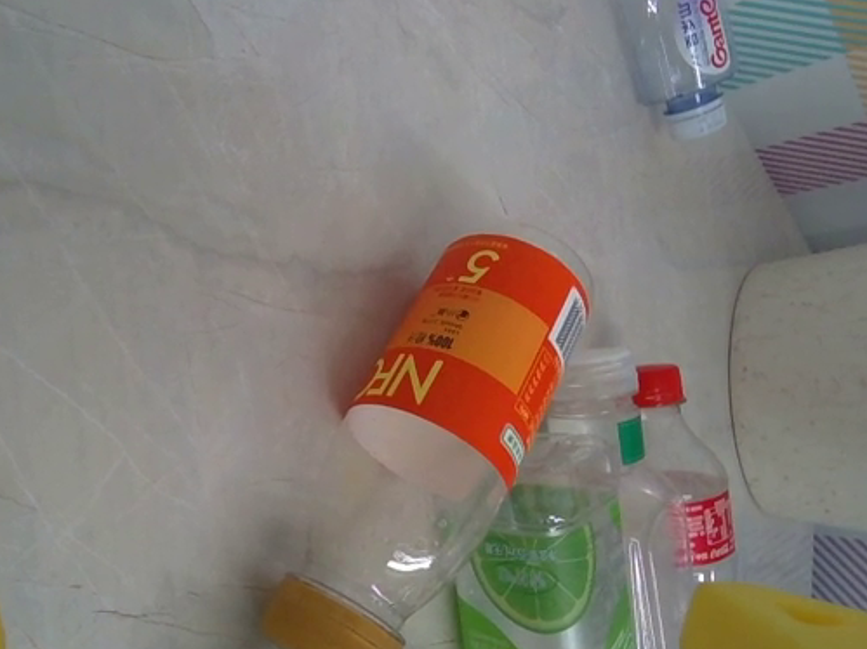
- What's the minimum gripper opening that fits around the orange-label bottle seen at 482,342?
- Just about 2.1 inches.
- The orange-label bottle seen at 482,342 is how far from the camera?
- Estimated at 8.3 inches.
